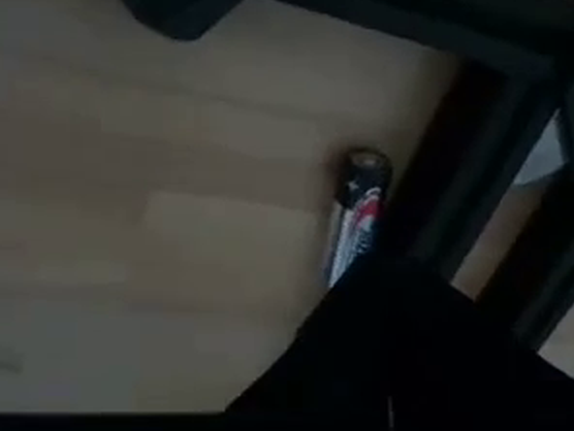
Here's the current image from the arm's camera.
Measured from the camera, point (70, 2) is 13.7 cm away.
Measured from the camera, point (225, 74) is 15.5 cm away.
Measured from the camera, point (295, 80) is 16.0 cm away.
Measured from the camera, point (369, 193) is 17.6 cm away.
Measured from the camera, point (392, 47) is 16.1 cm away.
